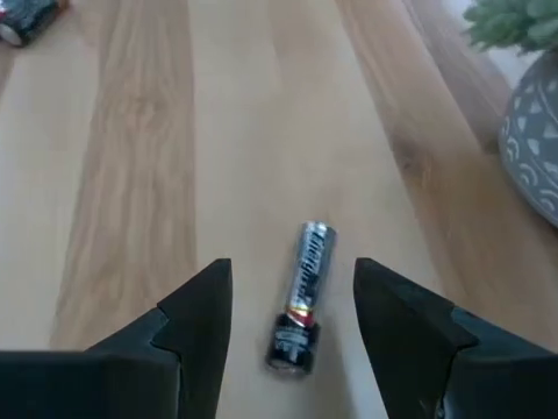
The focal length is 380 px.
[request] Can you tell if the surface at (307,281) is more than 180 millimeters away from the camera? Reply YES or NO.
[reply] NO
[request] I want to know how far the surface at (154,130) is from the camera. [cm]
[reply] 16.5 centimeters
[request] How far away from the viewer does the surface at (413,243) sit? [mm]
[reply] 147 millimeters
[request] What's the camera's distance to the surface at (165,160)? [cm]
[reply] 15.7 centimeters
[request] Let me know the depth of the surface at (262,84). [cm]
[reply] 18.9 centimeters
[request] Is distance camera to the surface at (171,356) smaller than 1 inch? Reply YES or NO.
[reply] NO
